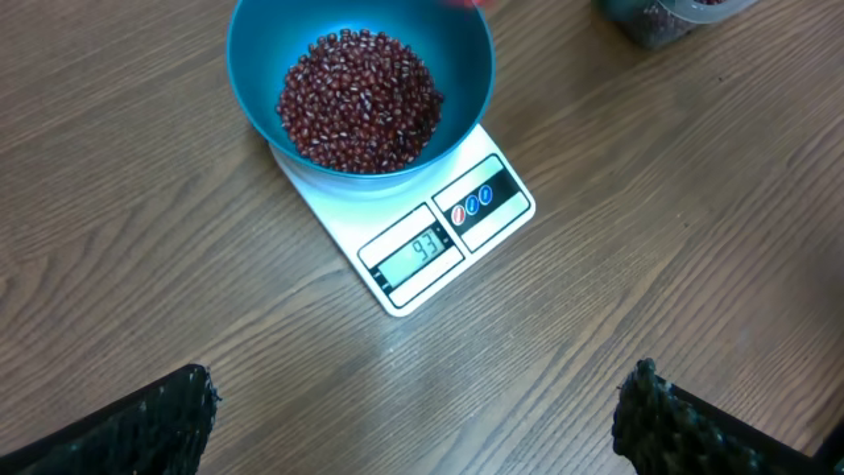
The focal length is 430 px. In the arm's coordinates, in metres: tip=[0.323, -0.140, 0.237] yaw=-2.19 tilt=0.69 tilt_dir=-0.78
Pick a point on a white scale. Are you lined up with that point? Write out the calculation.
White scale: pixel (414, 228)
Spot straight below the gripper: (380, 351)
Offset right in the image ≈ 0.022 m
Offset up in the image ≈ 0.093 m
Image right, in the arm's axes = (cos(yaw), sin(yaw)) = (cos(-2.19), sin(-2.19)) = (-0.580, -0.814)
Image up, in the arm's axes = (-sin(yaw), cos(yaw)) = (0.814, -0.580)
Move = offset right × image right + offset up × image up = 0.022 × (-0.580, -0.814) + 0.093 × (0.814, -0.580) = (0.063, -0.072) m
New position = tip + move = (0.323, -0.140) + (0.063, -0.072) = (0.386, -0.212) m
Length of the move = √(0.063² + (-0.072)²) = 0.096 m
Lined up (within 0.02 m)? 0.096 ≥ 0.02, so no
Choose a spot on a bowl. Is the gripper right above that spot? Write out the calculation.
Bowl: pixel (277, 25)
Spot straight below the gripper: (380, 351)
Offset right in the image ≈ -0.082 m
Offset up in the image ≈ 0.218 m
Image right, in the arm's axes = (cos(yaw), sin(yaw)) = (cos(-2.19), sin(-2.19)) = (-0.580, -0.814)
Image up, in the arm's axes = (-sin(yaw), cos(yaw)) = (0.814, -0.580)
Move = offset right × image right + offset up × image up = -0.082 × (-0.580, -0.814) + 0.218 × (0.814, -0.580) = (0.225, -0.060) m
New position = tip + move = (0.323, -0.140) + (0.225, -0.060) = (0.548, -0.200) m
Length of the move = √(0.225² + (-0.060)²) = 0.233 m
Lined up (within 0.02 m)? 0.233 ≥ 0.02, so no
